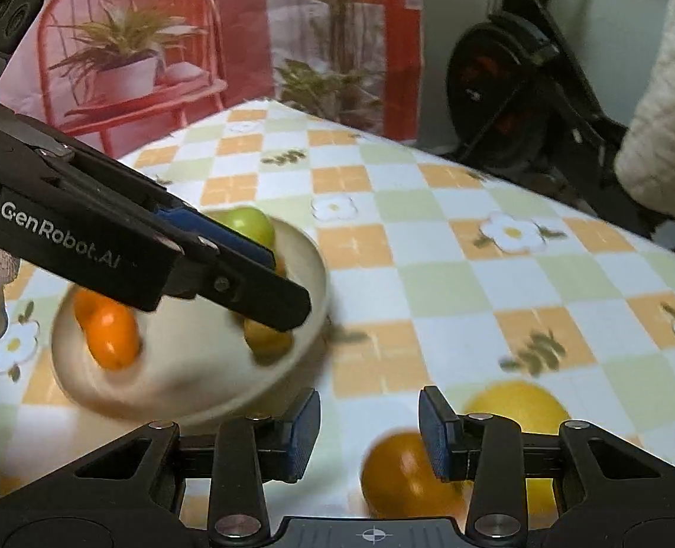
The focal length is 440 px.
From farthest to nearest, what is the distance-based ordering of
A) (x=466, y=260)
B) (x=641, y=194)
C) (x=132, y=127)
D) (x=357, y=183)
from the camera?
(x=132, y=127), (x=641, y=194), (x=357, y=183), (x=466, y=260)

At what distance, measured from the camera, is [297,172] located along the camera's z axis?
45.5 cm

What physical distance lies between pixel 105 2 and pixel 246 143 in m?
0.634

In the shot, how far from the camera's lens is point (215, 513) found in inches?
2.40

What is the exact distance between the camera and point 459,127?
56.58 inches

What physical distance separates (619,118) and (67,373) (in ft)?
4.828

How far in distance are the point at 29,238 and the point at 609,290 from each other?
0.353 metres

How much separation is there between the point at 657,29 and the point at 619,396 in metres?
1.227

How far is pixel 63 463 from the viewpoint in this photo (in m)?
0.215

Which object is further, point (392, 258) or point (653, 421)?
point (392, 258)

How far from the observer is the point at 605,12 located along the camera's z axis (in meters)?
1.007

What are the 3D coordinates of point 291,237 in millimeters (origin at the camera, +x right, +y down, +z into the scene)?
(-34, -27, 326)

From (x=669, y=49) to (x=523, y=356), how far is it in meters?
0.641

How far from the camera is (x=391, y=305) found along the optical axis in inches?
11.84

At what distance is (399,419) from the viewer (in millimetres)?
233

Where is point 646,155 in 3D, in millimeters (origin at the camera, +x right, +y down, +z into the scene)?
(502, -205, 579)

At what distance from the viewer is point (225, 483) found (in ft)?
0.228

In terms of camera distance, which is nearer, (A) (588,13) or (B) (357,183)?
(B) (357,183)

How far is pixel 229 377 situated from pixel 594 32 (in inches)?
57.78

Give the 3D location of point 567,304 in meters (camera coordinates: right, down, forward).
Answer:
(0.165, 0.021, 0.289)

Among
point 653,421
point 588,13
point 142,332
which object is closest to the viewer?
point 653,421

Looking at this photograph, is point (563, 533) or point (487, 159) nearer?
point (563, 533)

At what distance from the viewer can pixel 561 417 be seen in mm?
167
